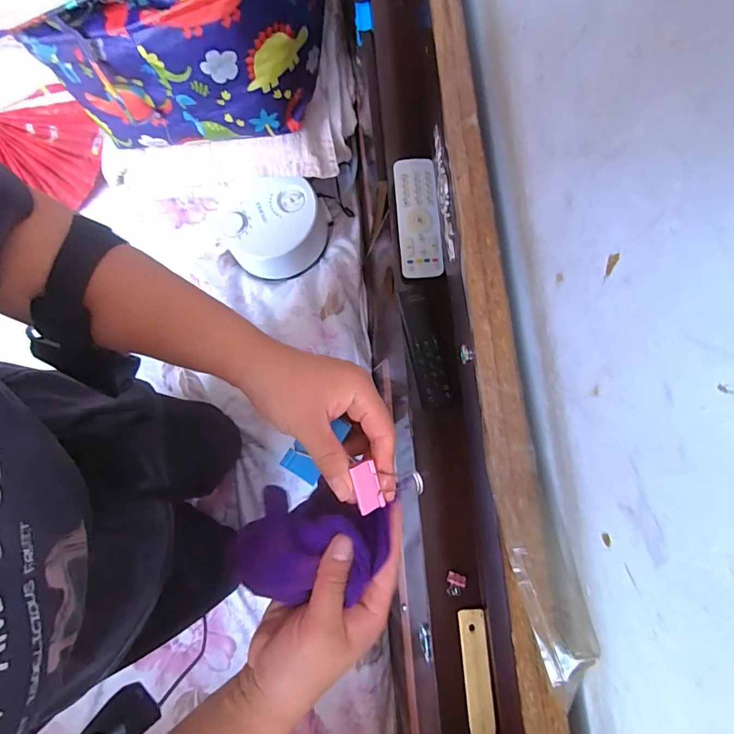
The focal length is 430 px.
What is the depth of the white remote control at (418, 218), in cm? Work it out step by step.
Opposite edges: (413, 158), (424, 279)
True size across the line of sight ≈ 15.9 cm
Size in the image = √((424 − 413)² + (279 − 158)²) = 121 px
Depth = focal length × true size ÷ size in the image = 430 × 15.9 ÷ 121 = 56.5 cm
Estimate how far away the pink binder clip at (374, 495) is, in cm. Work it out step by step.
Opposite edges: (356, 500), (420, 475)
True size across the line of sight ≈ 4.6 cm
Size in the image = √((420 − 356)² + (500 − 475)²) = 69 px
Depth = focal length × true size ÷ size in the image = 430 × 4.6 ÷ 69 = 28.7 cm
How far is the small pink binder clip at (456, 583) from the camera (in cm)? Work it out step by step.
Opposite edges: (456, 571), (456, 597)
True size across the line of sight ≈ 2.9 cm
Size in the image = 597 − 571 = 26 px
Depth = focal length × true size ÷ size in the image = 430 × 2.9 ÷ 26 = 48.0 cm
